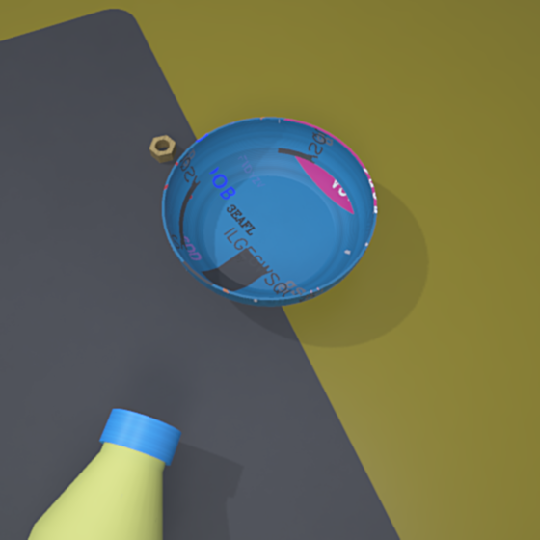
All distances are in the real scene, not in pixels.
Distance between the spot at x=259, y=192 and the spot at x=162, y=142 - 66 mm
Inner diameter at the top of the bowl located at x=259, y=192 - 100 mm
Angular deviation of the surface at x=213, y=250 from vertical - 89°
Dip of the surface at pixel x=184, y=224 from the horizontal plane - 47°
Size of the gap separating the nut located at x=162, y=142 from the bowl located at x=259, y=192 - 29 mm
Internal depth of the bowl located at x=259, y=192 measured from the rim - 27 mm
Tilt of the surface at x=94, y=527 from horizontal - 22°
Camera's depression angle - 64°
